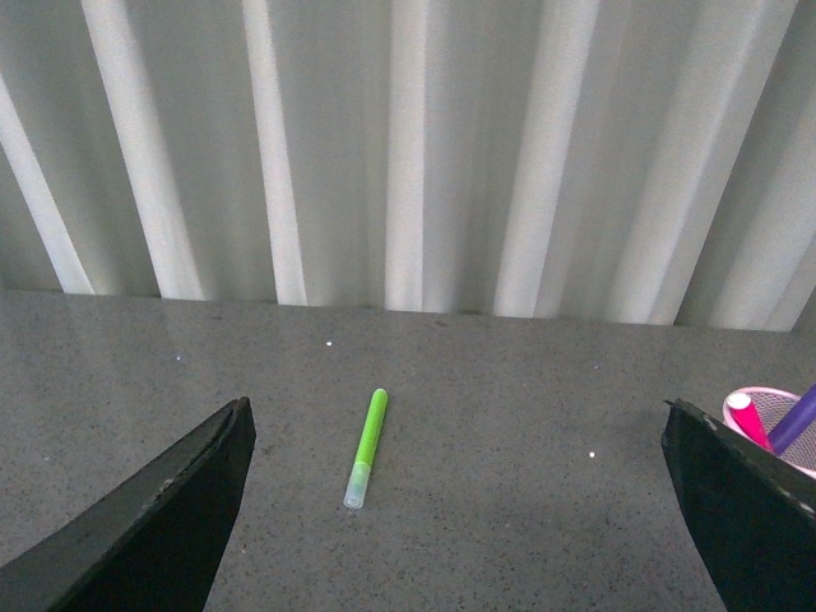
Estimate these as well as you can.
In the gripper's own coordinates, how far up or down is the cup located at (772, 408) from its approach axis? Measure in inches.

In the tool frame, the vertical correction needed to align with the cup located at (772, 408) is 8.1 inches down.

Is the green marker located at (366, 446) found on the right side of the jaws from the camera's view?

no

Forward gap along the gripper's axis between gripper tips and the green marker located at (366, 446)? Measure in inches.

The green marker located at (366, 446): 10.2 inches.

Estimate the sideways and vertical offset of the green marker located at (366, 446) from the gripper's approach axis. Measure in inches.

It's 1.8 inches left and 10.4 inches down in the gripper's frame.

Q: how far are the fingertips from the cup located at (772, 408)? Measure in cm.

The gap is 42.9 centimetres.

